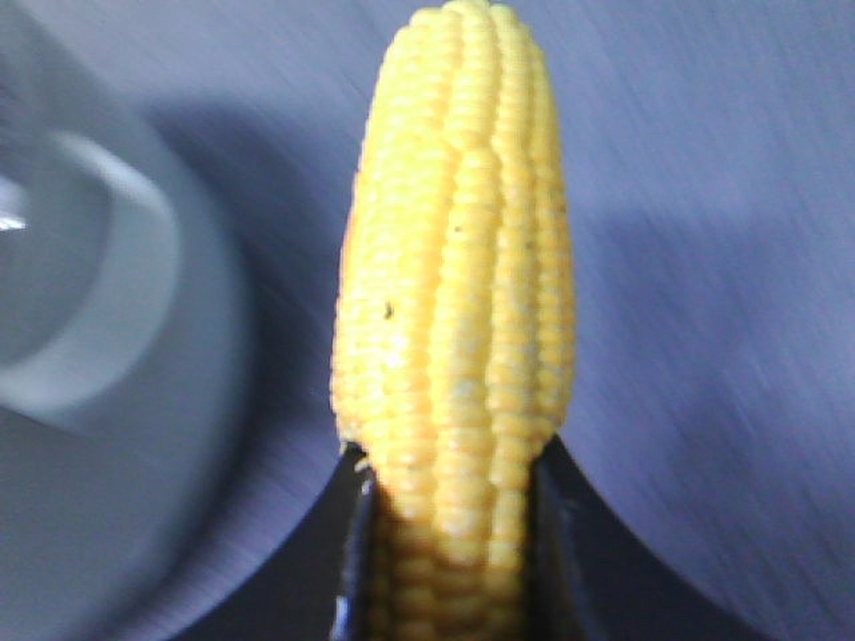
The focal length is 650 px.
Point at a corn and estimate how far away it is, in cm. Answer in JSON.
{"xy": [452, 350], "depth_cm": 8.9}
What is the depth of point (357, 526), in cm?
8.4
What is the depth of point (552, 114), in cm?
11.2
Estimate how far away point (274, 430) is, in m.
0.288
